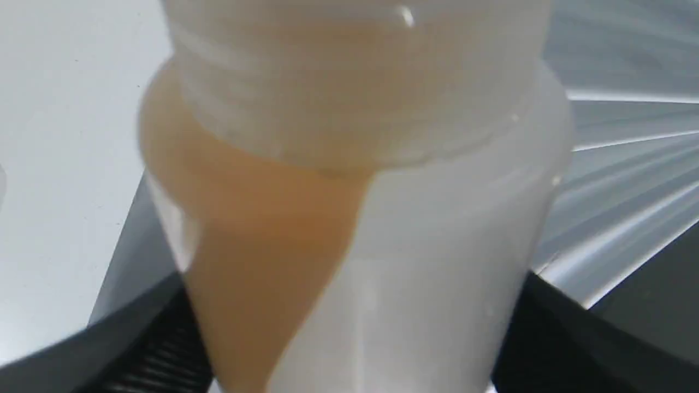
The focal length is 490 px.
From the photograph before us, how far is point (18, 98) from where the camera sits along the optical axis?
29.5cm

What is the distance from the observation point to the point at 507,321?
102 millimetres

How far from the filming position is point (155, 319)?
8.3 centimetres

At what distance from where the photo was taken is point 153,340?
8.0cm

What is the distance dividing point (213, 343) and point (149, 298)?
20 mm

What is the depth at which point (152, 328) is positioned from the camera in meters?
0.081

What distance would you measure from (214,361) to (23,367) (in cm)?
4.3

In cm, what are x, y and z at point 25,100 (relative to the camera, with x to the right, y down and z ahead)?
(-19.8, -5.1, 30.0)

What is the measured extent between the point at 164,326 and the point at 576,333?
6.9 cm

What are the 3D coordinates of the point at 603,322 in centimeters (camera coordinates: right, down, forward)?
(4.4, 2.4, 8.5)

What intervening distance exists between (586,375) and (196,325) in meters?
0.071

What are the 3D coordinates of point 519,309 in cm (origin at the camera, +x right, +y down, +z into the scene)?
(3.3, 2.5, 9.7)

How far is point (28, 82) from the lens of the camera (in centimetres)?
29.5

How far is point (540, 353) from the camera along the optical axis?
0.088 m

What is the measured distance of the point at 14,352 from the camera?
0.425 metres

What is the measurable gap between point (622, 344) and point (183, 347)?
0.249 feet

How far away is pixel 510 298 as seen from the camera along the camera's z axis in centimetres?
10.0
